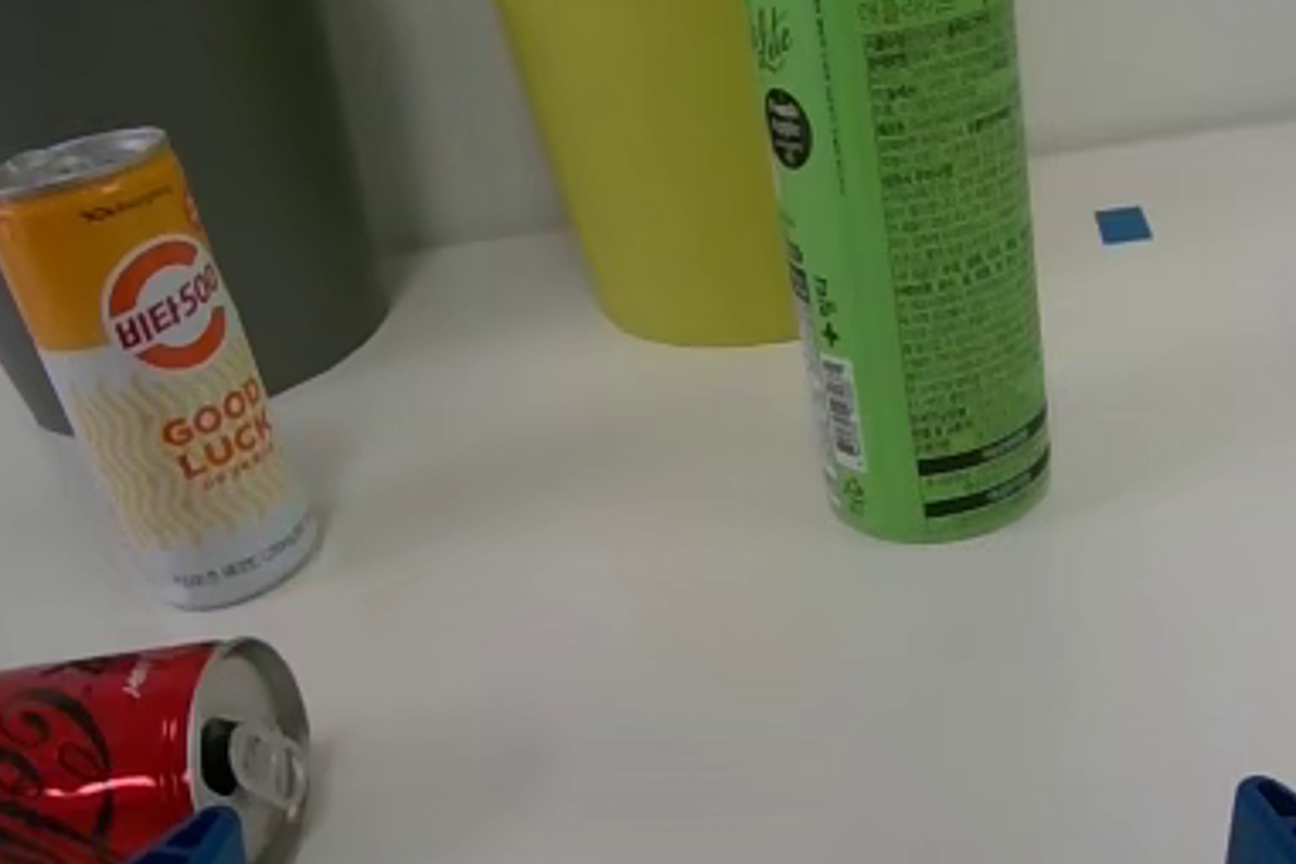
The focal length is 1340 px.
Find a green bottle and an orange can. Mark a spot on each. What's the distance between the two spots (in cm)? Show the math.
Green bottle: pixel (896, 168), depth ~ 30.9 cm
Orange can: pixel (171, 365), depth ~ 36.5 cm
Gap across the image ~ 19.7 cm
Depth gap = 36.5 - 30.9 = 5.6 cm
Straight-line distance = sqrt(gap across the image**2 + depth gap**2) = sqrt(19.7**2 + 5.6**2) = 20.5 cm
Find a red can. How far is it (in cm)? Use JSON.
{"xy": [100, 773], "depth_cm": 26.6}
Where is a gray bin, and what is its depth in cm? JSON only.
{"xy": [137, 35], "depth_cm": 46.2}
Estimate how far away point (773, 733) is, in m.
0.306
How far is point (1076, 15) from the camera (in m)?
0.607
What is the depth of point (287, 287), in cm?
53.3
